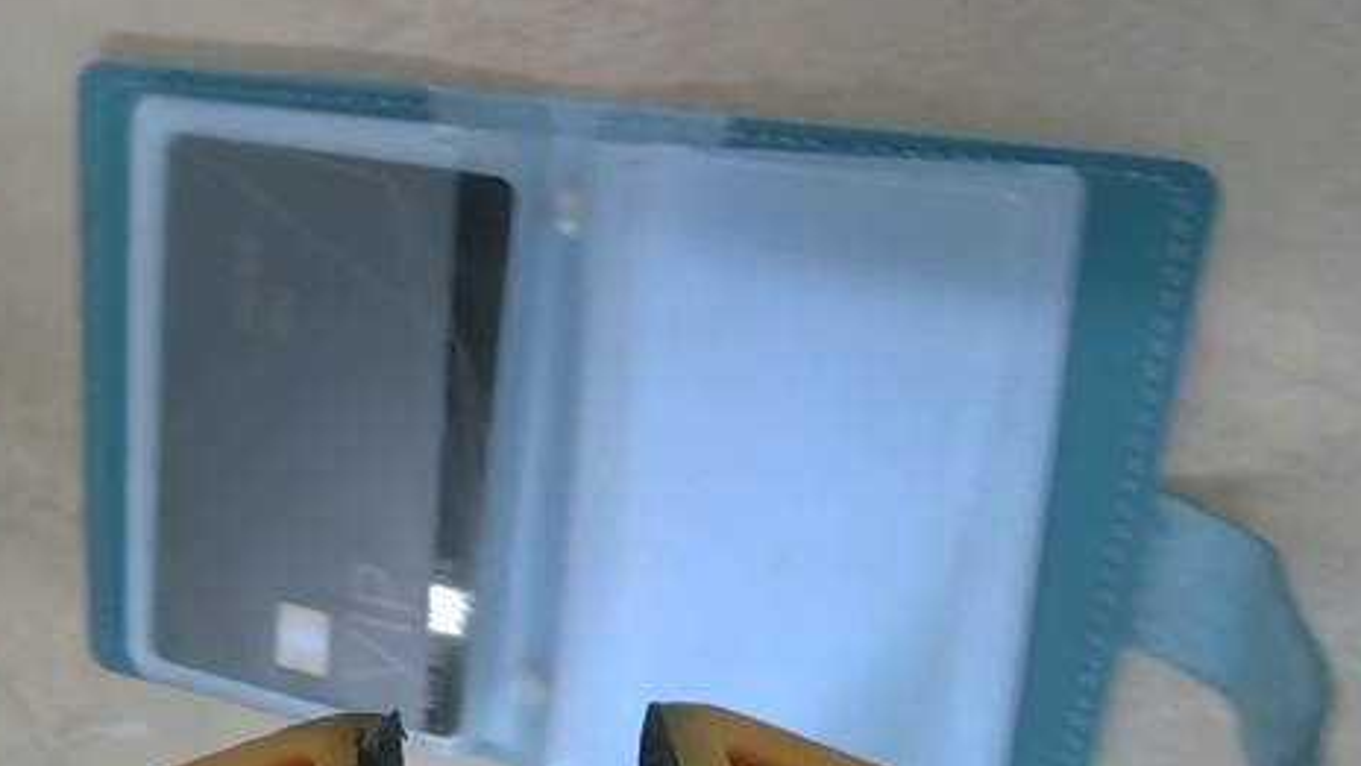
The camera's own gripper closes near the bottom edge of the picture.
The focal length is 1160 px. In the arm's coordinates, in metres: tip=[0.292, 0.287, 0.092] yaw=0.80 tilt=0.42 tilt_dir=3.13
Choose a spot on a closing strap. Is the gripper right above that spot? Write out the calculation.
Closing strap: at (1256, 647)
Spot straight below the gripper: (678, 509)
Offset right in the picture ≈ 0.074 m
Offset up in the picture ≈ -0.015 m
Picture right, in the arm's axes = (cos(yaw), sin(yaw)) = (cos(0.80), sin(0.80)) = (0.697, 0.717)
Picture up, in the arm's axes = (-sin(yaw), cos(yaw)) = (-0.717, 0.697)
Move = offset right × picture right + offset up × picture up = 0.074 × (0.697, 0.717) + (-0.015) × (-0.717, 0.697) = (0.062, 0.043) m
New position = tip + move = (0.292, 0.287) + (0.062, 0.043) = (0.354, 0.330) m
Length of the move = √(0.062² + 0.043²) = 0.075 m
Lined up (within 0.02 m)? 0.075 ≥ 0.02, so no
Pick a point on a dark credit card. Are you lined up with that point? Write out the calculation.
Dark credit card: at (318, 427)
Spot straight below the gripper: (678, 509)
Offset right in the picture ≈ -0.054 m
Offset up in the picture ≈ 0.009 m
Picture right, in the arm's axes = (cos(yaw), sin(yaw)) = (cos(0.80), sin(0.80)) = (0.697, 0.717)
Picture up, in the arm's axes = (-sin(yaw), cos(yaw)) = (-0.717, 0.697)
Move = offset right × picture right + offset up × picture up = -0.054 × (0.697, 0.717) + 0.009 × (-0.717, 0.697) = (-0.044, -0.032) m
New position = tip + move = (0.292, 0.287) + (-0.044, -0.032) = (0.248, 0.255) m
Length of the move = √((-0.044)² + (-0.032)²) = 0.054 m
Lined up (within 0.02 m)? 0.054 ≥ 0.02, so no
